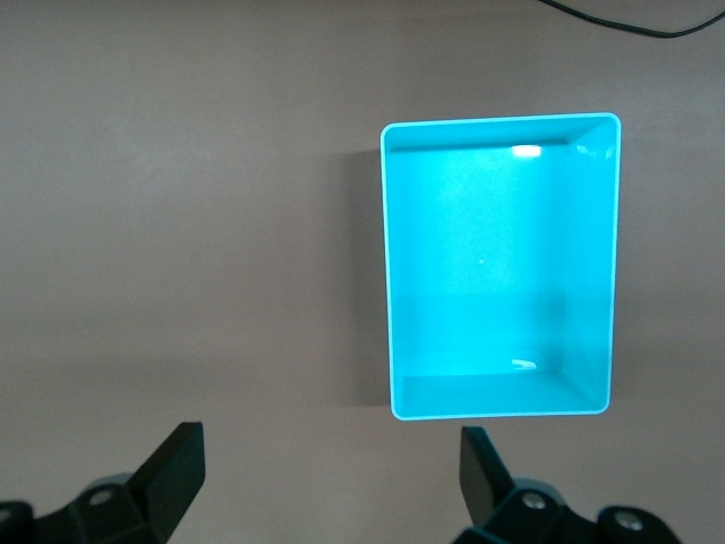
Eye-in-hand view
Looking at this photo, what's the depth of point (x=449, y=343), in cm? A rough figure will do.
About 58 cm.

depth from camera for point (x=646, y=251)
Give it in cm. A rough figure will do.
About 55 cm.

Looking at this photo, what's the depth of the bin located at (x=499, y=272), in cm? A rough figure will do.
About 56 cm.

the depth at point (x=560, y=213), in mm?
About 545 mm.

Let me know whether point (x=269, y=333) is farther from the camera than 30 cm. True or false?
True.

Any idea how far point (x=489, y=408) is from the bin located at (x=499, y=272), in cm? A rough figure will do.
About 17 cm.

